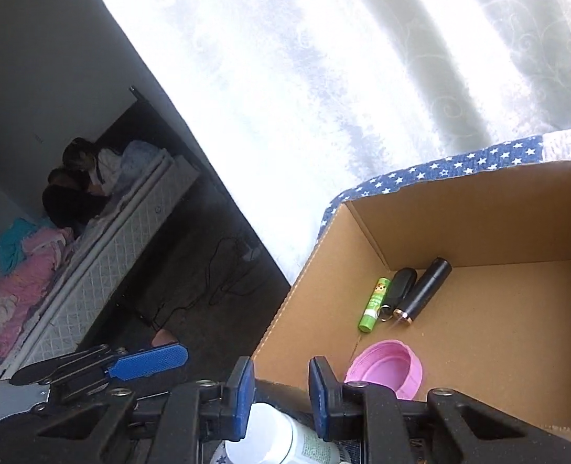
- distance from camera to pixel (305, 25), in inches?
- About 22.4 in from the camera.
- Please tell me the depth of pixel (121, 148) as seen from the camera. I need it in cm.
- Roughly 241.2 cm from the viewpoint.
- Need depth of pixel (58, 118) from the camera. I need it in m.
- The depth is 2.486 m.
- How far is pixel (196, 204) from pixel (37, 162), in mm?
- Straight line: 1720 mm.
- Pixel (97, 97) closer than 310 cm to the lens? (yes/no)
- Yes.
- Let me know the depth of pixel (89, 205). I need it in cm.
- The depth is 229.1 cm.
